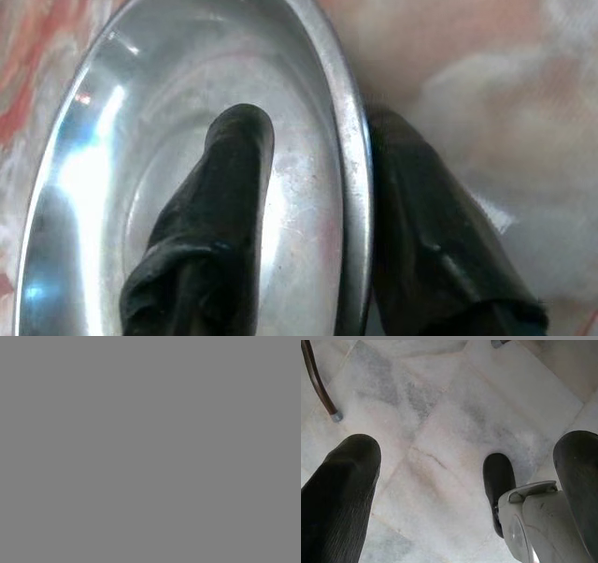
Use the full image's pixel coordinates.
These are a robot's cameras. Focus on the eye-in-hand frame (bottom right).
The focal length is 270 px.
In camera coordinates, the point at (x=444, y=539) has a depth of 63.5 centimetres.
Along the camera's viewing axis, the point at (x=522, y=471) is 61.4 centimetres out.
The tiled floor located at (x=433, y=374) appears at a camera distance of 61.9 centimetres.
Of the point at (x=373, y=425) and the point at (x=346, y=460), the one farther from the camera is the point at (x=373, y=425).
